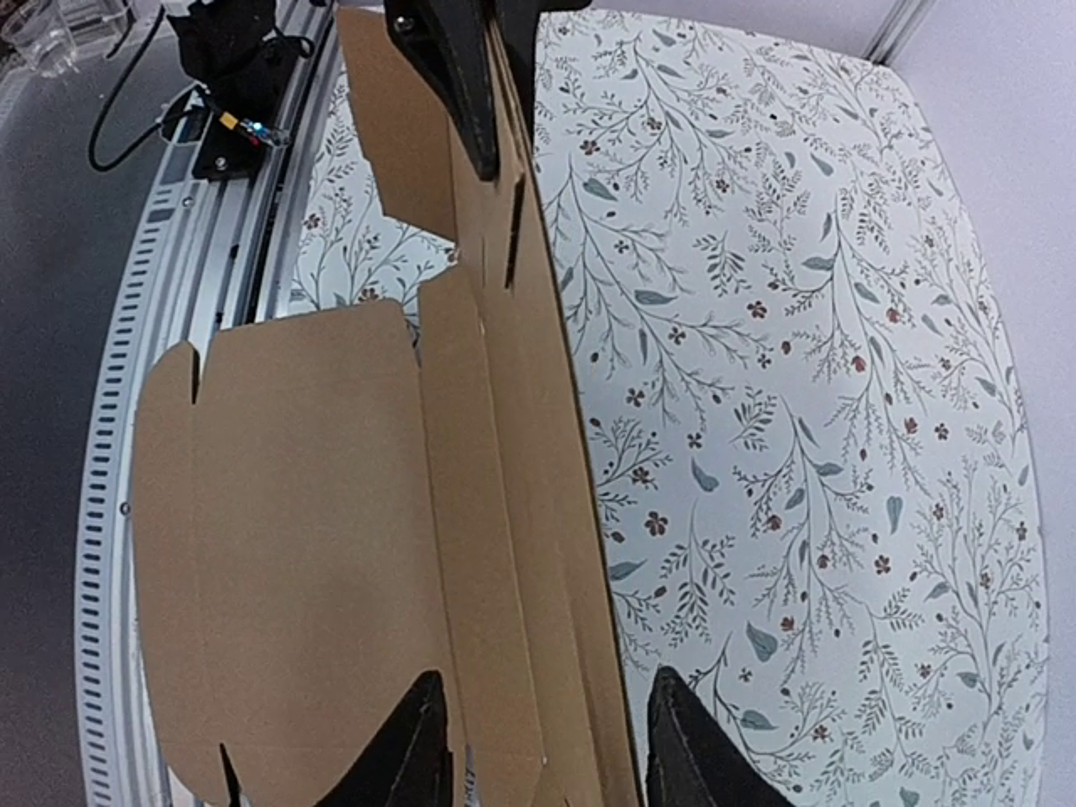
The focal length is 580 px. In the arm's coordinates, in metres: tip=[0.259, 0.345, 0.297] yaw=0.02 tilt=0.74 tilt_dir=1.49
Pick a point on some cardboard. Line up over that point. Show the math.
Cardboard: at (360, 520)
Where the gripper would land: (510, 615)
Offset right in the picture ≈ -0.097 m
Offset up in the picture ≈ 0.058 m
Picture right, in the arm's axes = (cos(yaw), sin(yaw)) = (cos(0.02), sin(0.02)) = (1.000, 0.020)
Picture up, in the arm's axes = (-sin(yaw), cos(yaw)) = (-0.020, 1.000)
Move = offset right × picture right + offset up × picture up = -0.097 × (1.000, 0.020) + 0.058 × (-0.020, 1.000) = (-0.098, 0.056) m
Goal = tip + move = (0.259, 0.345) + (-0.098, 0.056) = (0.161, 0.401) m
Distance to move = √((-0.098)² + 0.056²) = 0.113 m
Lined up before the move (within 0.02 m)? 0.113 ≥ 0.02, so no
